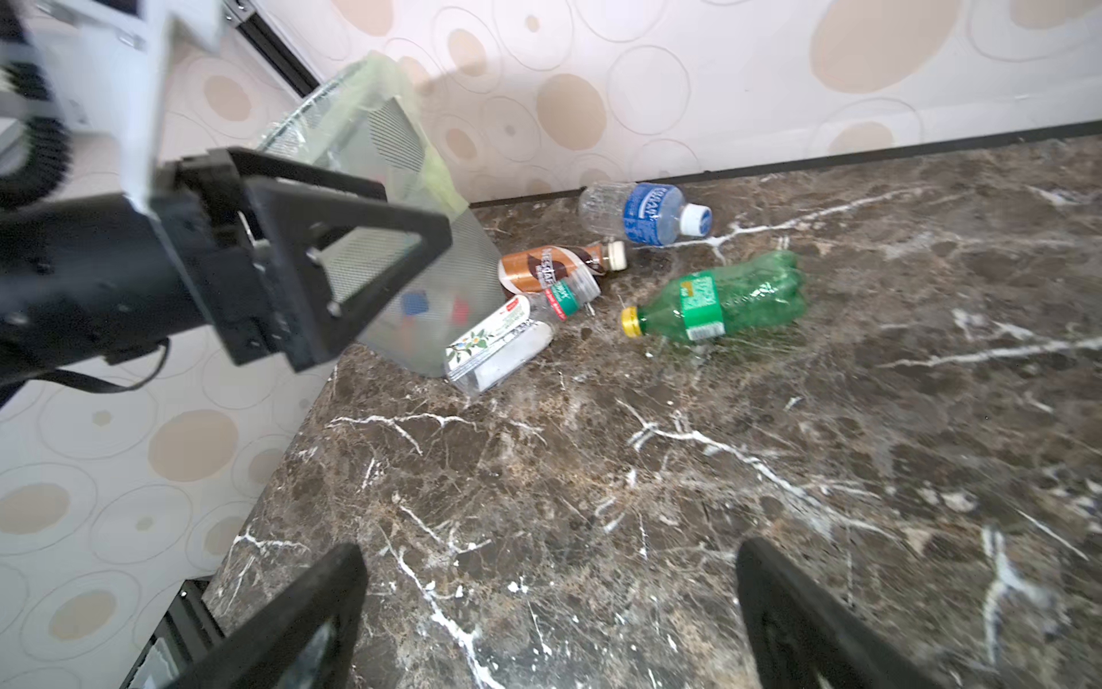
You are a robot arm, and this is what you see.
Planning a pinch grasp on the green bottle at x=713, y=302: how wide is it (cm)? 5.7 cm
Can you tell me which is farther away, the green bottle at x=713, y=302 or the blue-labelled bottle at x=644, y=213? The blue-labelled bottle
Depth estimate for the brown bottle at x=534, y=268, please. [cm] 48.3 cm
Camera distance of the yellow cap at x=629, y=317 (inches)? 15.5 in
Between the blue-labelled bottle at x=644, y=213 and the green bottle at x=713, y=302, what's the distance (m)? 0.142 m
